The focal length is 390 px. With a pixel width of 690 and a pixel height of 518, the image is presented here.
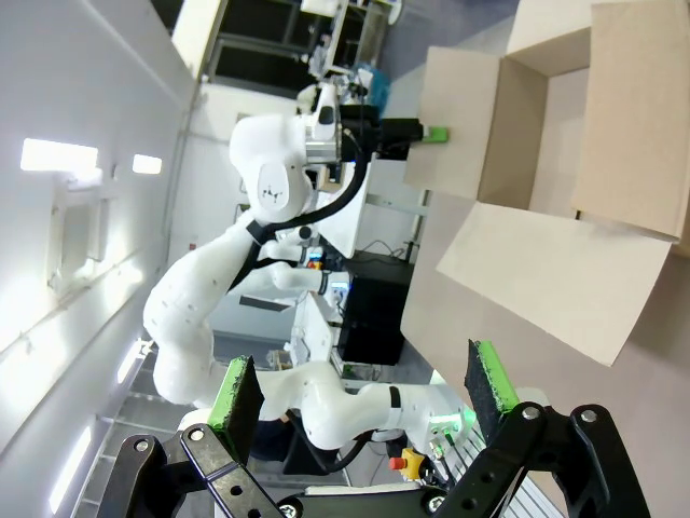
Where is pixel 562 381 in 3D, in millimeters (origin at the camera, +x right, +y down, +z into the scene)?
(297, 158, 468)

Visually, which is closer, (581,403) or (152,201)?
(581,403)

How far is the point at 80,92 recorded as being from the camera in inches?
67.24

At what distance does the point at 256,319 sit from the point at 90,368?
8.019 ft

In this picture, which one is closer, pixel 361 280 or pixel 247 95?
pixel 361 280

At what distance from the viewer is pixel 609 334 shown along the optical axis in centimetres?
28.0

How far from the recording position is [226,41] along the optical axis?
401.6cm

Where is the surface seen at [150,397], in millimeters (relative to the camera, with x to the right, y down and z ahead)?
(-1860, 1248, 3284)

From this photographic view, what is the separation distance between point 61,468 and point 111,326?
1.31 metres

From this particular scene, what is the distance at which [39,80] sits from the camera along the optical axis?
4.161 ft

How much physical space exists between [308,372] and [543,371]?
49.9cm

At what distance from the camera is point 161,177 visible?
12.060ft

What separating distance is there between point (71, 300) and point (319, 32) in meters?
3.62

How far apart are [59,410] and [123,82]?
2.26 m

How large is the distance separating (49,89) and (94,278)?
1.46 metres

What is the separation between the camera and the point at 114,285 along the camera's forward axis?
9.212 feet

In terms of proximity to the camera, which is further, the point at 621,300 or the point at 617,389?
the point at 617,389

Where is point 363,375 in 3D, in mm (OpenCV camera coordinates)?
(138, 828, 2927)

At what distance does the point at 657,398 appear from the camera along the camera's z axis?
0.32m

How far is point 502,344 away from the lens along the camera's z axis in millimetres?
610

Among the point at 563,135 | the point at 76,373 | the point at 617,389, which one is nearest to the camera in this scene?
the point at 617,389

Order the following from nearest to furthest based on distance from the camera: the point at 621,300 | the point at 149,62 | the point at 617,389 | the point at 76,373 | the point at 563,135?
the point at 621,300 → the point at 617,389 → the point at 563,135 → the point at 76,373 → the point at 149,62

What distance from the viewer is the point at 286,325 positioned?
4.81 m
